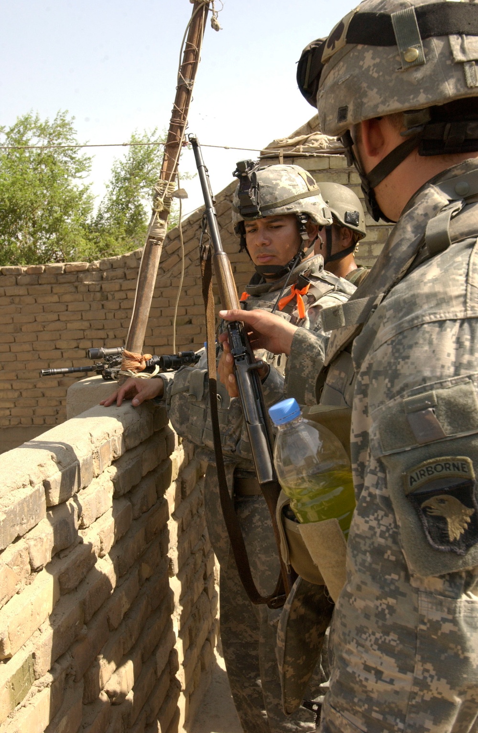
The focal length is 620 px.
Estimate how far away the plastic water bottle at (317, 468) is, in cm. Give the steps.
Edge pixels: (293, 398), (308, 523)
Real span ≈ 21.5 cm
Span in pixels = √((308 - 293)² + (523 - 398)²) = 126 px
Depth = focal length × real span / span in pixels = 620 × 21.5 / 126 = 105.8 cm
